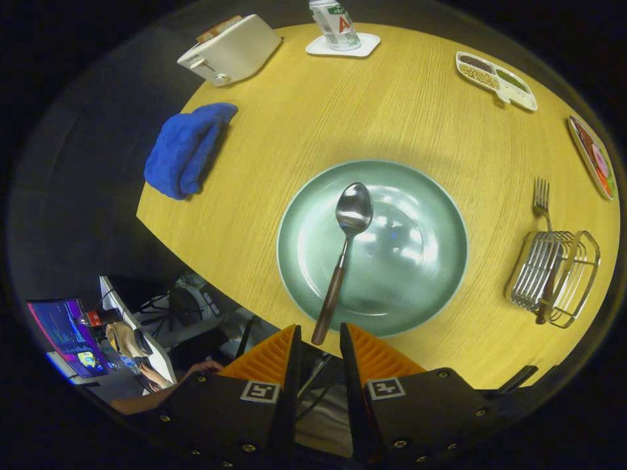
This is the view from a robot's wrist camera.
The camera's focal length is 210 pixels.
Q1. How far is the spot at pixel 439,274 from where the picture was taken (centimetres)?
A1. 19.5

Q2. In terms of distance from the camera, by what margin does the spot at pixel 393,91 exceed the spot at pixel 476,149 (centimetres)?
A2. 3.7

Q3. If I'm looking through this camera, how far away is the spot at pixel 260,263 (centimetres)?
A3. 28.6

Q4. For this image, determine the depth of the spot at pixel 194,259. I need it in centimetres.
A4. 34.4

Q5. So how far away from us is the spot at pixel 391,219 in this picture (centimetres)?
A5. 22.0

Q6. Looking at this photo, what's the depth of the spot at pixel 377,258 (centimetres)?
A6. 22.5

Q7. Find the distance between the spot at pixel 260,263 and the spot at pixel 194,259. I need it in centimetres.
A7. 15.3

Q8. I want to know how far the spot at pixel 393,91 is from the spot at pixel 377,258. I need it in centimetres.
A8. 27.4

